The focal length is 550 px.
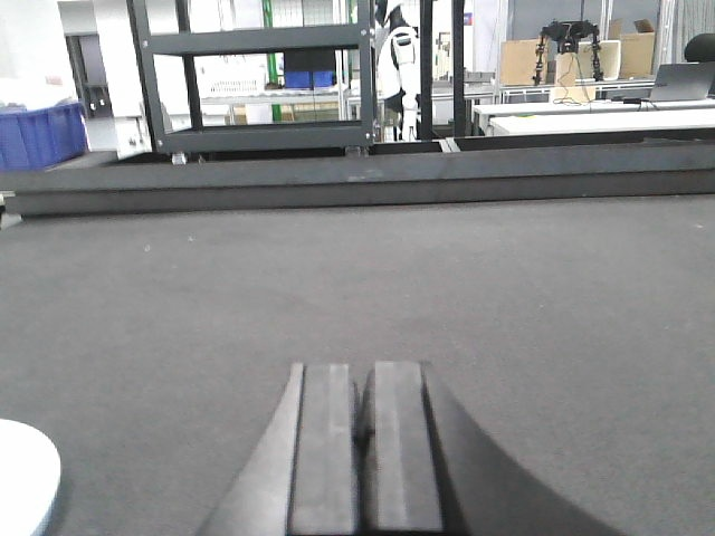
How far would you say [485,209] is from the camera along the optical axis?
908 millimetres

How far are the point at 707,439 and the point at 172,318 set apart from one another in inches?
18.82

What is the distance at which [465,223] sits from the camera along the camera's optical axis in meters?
0.84

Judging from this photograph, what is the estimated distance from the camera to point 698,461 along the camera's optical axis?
13.44 inches

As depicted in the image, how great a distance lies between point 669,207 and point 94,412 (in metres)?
0.83

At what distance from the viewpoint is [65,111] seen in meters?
1.78

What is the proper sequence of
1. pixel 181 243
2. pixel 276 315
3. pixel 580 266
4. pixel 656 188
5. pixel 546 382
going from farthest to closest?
pixel 656 188 → pixel 181 243 → pixel 580 266 → pixel 276 315 → pixel 546 382

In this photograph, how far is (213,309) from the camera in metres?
0.60

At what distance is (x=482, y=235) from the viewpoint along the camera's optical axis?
30.89 inches

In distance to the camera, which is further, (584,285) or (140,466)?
(584,285)

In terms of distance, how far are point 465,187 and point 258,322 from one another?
0.52 metres

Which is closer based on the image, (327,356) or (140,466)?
(140,466)

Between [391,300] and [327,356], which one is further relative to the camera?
[391,300]

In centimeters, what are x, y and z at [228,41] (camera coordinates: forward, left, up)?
(156.2, 36.0, 58.5)

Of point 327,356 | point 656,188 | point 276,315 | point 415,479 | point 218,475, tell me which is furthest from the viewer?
point 656,188

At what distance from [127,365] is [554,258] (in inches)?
19.41

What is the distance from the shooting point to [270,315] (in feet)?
1.88

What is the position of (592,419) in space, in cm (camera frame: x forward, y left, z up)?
(38.6, -16.4, -11.8)

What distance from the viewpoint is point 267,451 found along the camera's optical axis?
0.288ft

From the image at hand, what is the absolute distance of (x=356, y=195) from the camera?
0.98 metres

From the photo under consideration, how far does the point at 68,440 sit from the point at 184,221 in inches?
23.18

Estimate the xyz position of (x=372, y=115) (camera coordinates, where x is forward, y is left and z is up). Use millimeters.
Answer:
(1513, -44, 367)
